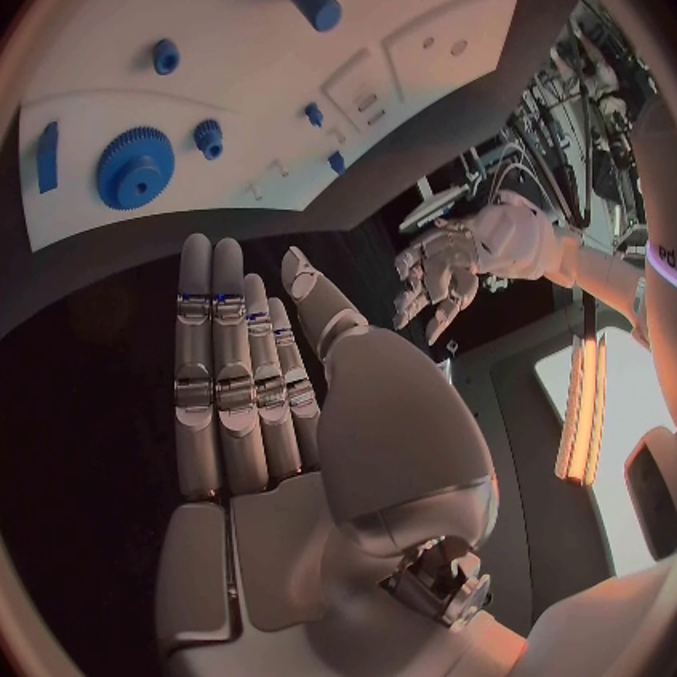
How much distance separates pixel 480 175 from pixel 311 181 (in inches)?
50.40

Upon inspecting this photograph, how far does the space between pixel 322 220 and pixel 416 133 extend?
0.292m

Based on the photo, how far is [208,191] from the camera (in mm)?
186

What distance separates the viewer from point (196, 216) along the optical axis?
21.1 cm

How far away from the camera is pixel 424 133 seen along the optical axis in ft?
1.057

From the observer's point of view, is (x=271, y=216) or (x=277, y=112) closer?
(x=277, y=112)

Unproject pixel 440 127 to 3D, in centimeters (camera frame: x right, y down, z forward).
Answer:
(19.9, -33.3, 31.6)

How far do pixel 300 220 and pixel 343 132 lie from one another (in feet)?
0.779

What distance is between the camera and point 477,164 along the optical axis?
0.966 meters

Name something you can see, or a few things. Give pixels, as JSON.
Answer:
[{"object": "blue gear", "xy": [133, 167]}]

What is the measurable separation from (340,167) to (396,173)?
0.286m

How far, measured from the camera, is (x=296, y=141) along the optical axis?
0.667ft

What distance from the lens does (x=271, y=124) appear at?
0.159 metres

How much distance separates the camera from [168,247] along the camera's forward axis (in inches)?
8.63

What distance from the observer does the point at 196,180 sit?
0.524 feet

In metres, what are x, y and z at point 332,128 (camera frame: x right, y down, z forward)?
(-0.008, -0.201, 0.212)
